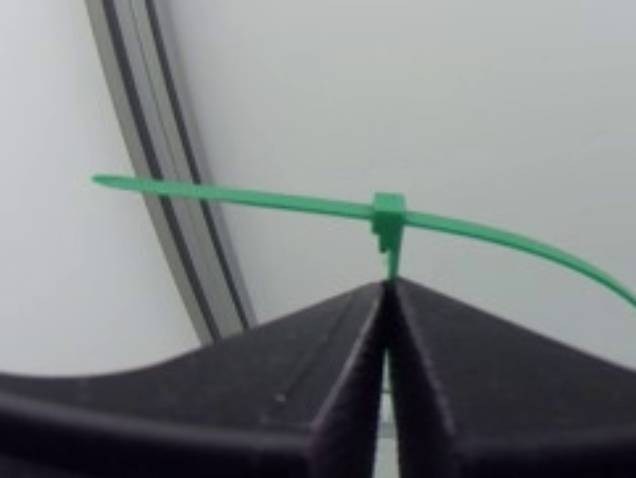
Which one's further back, pixel 539,9 or pixel 299,178? Answer: pixel 299,178
Pixel 587,3 is how far from pixel 347,62 in cm? Just the number. Answer: 16.0
What's the depth of pixel 597,223 in this frame in cm? Just the number. Answer: 39.2
